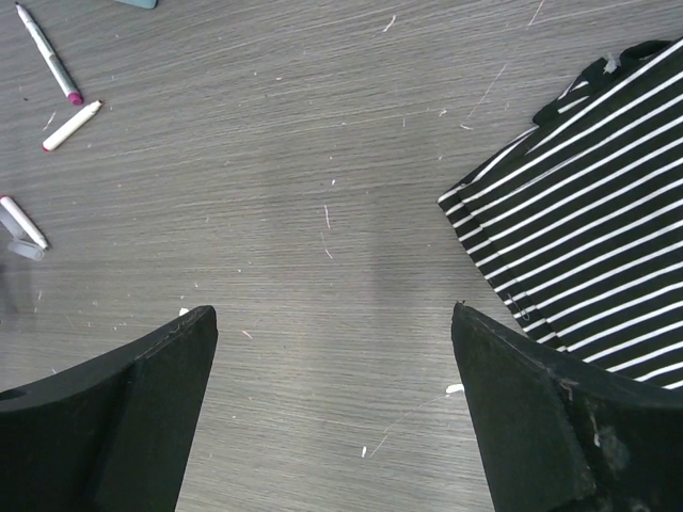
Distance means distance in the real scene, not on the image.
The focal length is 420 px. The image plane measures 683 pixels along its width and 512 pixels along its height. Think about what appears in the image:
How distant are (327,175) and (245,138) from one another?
0.08 m

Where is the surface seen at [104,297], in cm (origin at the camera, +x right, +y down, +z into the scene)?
(-21.6, 3.4, 38.8)

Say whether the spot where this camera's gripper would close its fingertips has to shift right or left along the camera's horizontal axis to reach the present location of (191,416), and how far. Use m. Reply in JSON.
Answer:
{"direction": "left", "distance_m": 0.041}

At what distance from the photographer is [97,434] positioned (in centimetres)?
7.7

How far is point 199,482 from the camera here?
1.168 ft

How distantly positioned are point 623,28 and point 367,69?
0.490ft

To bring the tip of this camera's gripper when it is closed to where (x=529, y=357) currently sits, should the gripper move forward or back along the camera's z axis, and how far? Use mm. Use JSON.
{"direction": "back", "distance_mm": 57}

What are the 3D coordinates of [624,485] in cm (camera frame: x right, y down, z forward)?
(4.3, 3.4, 6.2)

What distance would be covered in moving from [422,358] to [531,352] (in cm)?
19.1

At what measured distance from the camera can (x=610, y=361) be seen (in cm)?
23.2

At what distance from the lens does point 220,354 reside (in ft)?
1.12

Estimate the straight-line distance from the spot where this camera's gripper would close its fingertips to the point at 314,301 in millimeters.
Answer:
160

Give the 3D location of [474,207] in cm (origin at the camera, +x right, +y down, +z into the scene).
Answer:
(8.5, -3.3, 25.6)

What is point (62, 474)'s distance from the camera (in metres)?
0.07

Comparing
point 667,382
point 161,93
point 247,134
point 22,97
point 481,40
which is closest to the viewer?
point 667,382

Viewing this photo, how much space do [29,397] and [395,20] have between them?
293mm

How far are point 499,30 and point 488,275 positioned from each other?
5.94 inches

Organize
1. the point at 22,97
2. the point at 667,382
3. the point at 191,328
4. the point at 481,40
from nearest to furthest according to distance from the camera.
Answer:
the point at 191,328 < the point at 667,382 < the point at 481,40 < the point at 22,97

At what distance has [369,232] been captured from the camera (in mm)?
291

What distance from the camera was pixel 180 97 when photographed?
34.6 cm

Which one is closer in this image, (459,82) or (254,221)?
(459,82)

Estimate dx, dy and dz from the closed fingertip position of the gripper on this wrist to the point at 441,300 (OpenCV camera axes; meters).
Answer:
(0.071, 0.008, 0.125)

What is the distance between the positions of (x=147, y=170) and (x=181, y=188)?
41mm

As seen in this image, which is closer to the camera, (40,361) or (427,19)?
(427,19)

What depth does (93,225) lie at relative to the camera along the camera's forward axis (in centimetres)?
38.9

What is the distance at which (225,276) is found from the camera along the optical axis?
1.104 feet

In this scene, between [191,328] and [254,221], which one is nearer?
[191,328]
